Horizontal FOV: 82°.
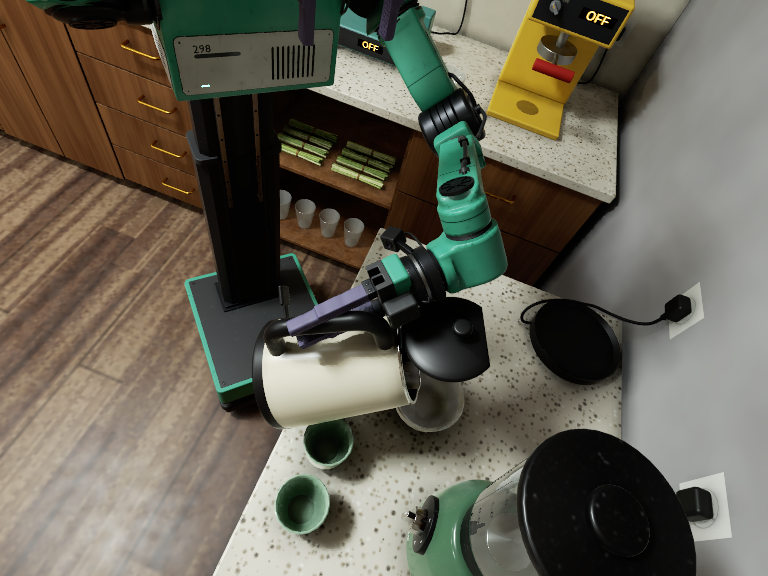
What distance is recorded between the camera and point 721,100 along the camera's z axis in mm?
915

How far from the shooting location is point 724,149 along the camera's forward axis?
0.839m

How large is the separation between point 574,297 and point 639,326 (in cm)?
38.9

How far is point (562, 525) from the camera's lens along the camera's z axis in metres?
0.343

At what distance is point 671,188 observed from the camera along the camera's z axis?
0.976m

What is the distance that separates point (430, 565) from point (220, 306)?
3.765 ft

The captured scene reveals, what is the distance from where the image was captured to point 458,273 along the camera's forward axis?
0.517 m

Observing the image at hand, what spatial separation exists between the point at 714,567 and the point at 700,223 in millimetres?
573

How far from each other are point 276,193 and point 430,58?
606 millimetres

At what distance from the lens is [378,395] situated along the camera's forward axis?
0.561 meters

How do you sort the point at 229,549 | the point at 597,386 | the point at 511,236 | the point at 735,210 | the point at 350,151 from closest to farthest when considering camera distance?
1. the point at 229,549
2. the point at 735,210
3. the point at 597,386
4. the point at 511,236
5. the point at 350,151

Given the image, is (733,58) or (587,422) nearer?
(587,422)

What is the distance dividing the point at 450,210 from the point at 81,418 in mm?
1503

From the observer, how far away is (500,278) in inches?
37.73

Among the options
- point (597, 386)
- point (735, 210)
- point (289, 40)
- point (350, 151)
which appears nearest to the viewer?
point (289, 40)

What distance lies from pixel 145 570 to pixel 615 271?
4.942 feet

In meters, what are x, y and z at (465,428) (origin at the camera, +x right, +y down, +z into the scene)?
(0.139, 0.240, 0.757)

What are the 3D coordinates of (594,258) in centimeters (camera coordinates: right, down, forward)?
(59.0, -8.3, 124.1)

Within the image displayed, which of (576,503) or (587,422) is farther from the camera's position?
(587,422)

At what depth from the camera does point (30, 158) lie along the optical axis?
77.68 inches

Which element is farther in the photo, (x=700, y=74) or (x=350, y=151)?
(x=350, y=151)

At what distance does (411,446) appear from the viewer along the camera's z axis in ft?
2.372

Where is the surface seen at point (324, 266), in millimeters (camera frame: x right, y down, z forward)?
(-262, -94, 1947)
